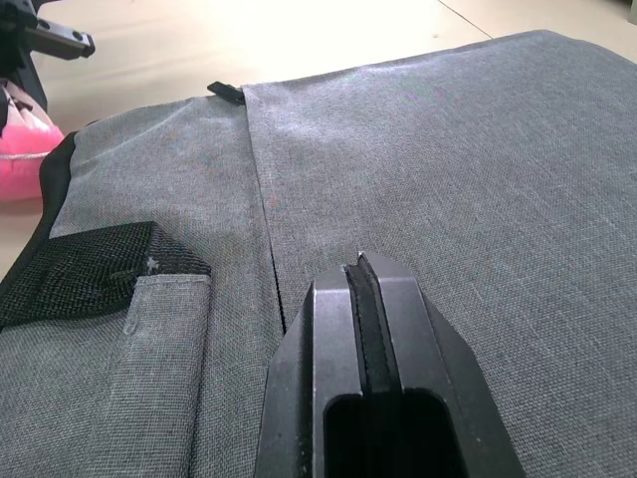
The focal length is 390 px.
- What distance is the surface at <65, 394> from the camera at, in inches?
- 3.7 inches
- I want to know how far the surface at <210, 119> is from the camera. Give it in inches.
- 6.8 inches
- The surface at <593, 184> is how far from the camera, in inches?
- 4.8 inches
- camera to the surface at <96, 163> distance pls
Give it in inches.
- 6.7 inches
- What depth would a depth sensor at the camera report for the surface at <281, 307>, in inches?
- 4.0 inches
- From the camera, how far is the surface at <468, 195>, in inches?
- 4.8 inches
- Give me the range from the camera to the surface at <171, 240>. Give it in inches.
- 5.1 inches
